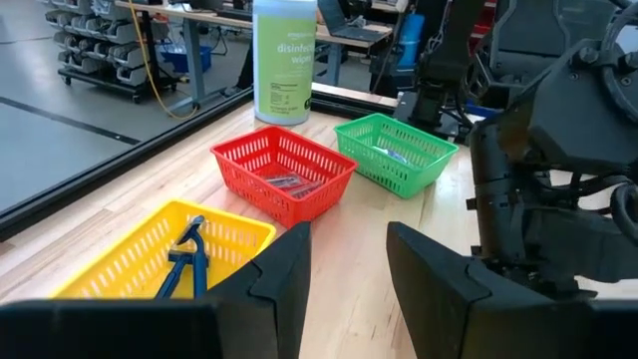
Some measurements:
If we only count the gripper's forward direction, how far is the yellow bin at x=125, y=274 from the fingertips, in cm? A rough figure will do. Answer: approximately 12 centimetres
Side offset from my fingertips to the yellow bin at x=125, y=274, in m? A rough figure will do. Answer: left: 0.17 metres
